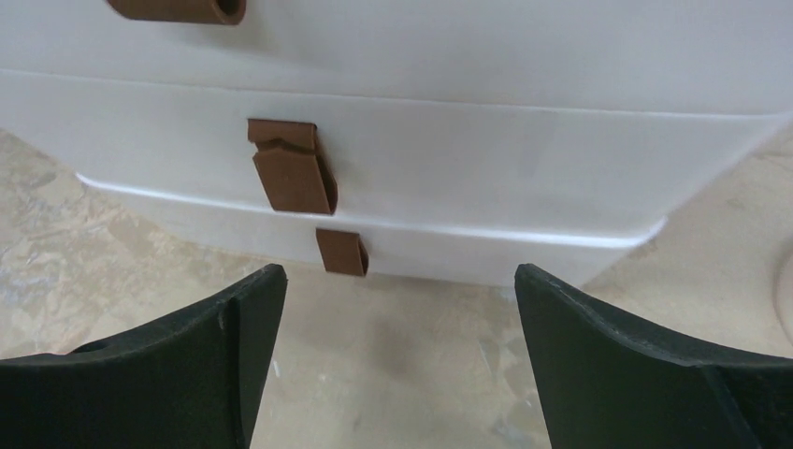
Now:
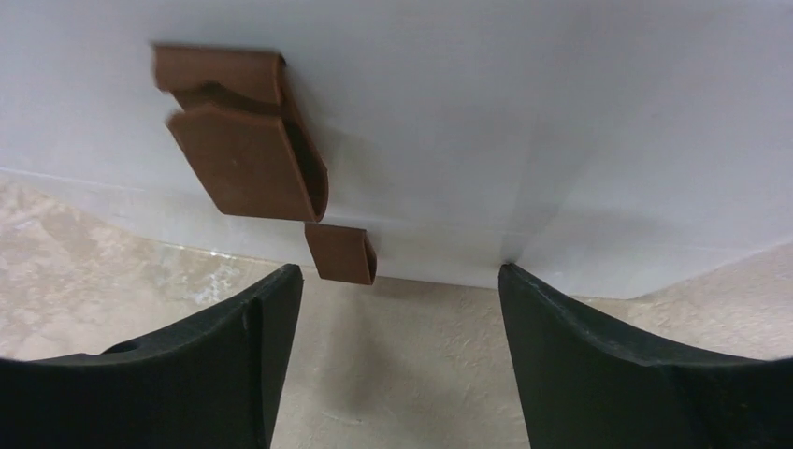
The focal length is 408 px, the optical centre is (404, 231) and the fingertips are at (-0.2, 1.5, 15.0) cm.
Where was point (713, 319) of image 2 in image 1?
[635, 301]
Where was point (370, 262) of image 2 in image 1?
[363, 260]
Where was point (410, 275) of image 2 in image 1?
[399, 272]
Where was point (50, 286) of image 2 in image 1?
[117, 277]
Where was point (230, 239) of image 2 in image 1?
[255, 242]
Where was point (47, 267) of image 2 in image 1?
[113, 262]
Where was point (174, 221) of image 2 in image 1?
[213, 226]
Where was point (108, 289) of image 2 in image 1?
[161, 279]
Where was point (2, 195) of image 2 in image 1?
[76, 206]
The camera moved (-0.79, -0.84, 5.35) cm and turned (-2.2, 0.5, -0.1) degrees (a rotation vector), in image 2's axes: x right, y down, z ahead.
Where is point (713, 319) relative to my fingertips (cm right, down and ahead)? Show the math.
Match in image 1: (635, 301)
Lens distortion: small
Without the rotation = (635, 301) rotated by (2.2, -0.5, 0.1) degrees = (629, 285)
Parallax in x = 629 - 713 = -84 px
Pixels from centre = 629 - 404 = 225 px
Depth = (focal length * move right - pixels from centre * move ahead) / parallax = (408 * (-0.79) - 225 * 5.35) / (-84) = (-322.32 - 1203.75) / (-84) = -1526.07 / (-84) = 18.2 cm
Right of the camera ≈ 14.1 cm
Down from the camera ≈ 4.0 cm
From the fingertips = (right, down, depth) - fingertips = (14.1, 4.0, 18.2) - (-0.2, 1.5, 15.0) = (14.3, 2.5, 3.2) cm
Is that point where the fingertips would close? no
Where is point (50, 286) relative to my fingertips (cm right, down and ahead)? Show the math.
Match in image 1: (117, 277)
Lens distortion: small
Without the rotation = (117, 277) rotated by (2.2, -0.5, 0.1) degrees = (113, 261)
Parallax in x = 113 - 50 = 63 px
Pixels from centre = 113 - 404 = -291 px
Depth = (focal length * move right - pixels from centre * move ahead) / parallax = (408 * (-0.79) - (-291) * 5.35) / 63 = (-322.32 - (-1556.85)) / 63 = 1234.53 / 63 = 19.6 cm
Right of the camera ≈ -17.3 cm
Down from the camera ≈ 2.7 cm
From the fingertips = (right, down, depth) - fingertips = (-17.3, 2.7, 19.6) - (-0.2, 1.5, 15.0) = (-17.1, 1.2, 4.6) cm
Is that point where the fingertips would close? no
